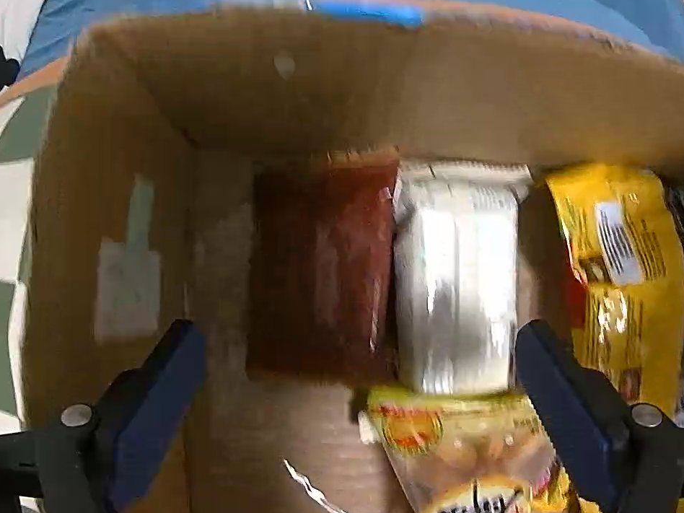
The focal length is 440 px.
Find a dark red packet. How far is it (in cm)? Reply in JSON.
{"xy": [320, 267], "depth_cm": 15.9}
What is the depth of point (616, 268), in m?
0.156
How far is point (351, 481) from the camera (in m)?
0.166
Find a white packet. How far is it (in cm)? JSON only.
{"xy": [457, 281], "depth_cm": 15.5}
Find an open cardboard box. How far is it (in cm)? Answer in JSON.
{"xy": [356, 50], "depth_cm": 10.3}
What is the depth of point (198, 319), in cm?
17.4
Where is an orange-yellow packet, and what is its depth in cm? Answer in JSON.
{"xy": [470, 498], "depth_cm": 13.0}
